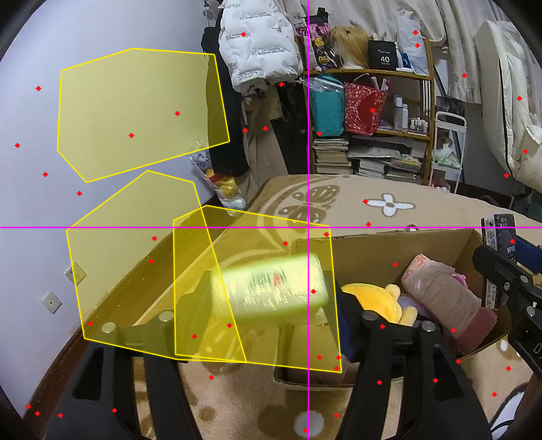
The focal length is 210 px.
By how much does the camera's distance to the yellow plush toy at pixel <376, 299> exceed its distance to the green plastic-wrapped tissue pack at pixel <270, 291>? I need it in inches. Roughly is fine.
3
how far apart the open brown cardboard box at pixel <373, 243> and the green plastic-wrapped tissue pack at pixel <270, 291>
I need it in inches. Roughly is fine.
6
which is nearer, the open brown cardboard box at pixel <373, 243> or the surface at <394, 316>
surface at <394, 316>
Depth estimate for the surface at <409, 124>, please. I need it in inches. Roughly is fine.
34
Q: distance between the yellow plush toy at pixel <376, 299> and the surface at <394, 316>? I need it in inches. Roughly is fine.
1
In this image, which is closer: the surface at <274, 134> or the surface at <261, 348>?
surface at <261, 348>
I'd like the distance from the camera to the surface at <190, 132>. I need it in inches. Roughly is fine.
41
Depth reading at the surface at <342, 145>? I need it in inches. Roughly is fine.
40
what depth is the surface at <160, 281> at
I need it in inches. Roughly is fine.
38
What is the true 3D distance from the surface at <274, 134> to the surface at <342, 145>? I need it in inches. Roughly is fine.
14
